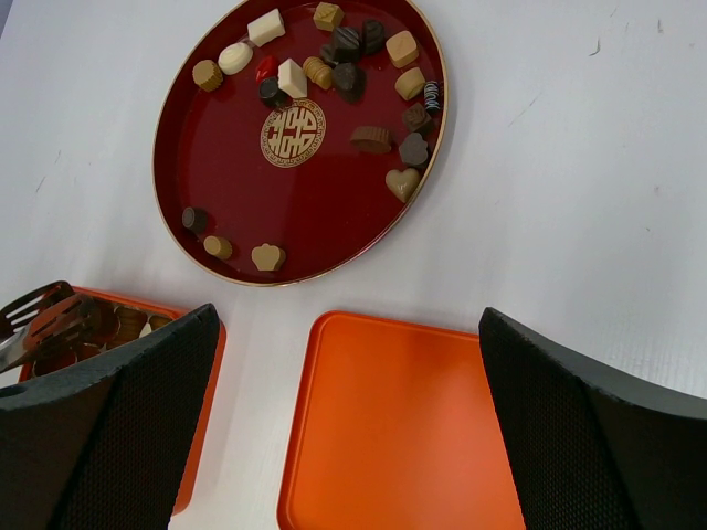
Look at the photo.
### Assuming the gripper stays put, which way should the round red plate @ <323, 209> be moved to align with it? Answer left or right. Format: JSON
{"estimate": "right"}

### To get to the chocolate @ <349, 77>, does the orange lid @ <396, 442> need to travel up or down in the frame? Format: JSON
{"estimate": "up"}

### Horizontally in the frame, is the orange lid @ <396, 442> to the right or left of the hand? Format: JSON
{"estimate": "right"}

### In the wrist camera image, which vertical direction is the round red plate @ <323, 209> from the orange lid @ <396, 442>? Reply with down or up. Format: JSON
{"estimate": "up"}

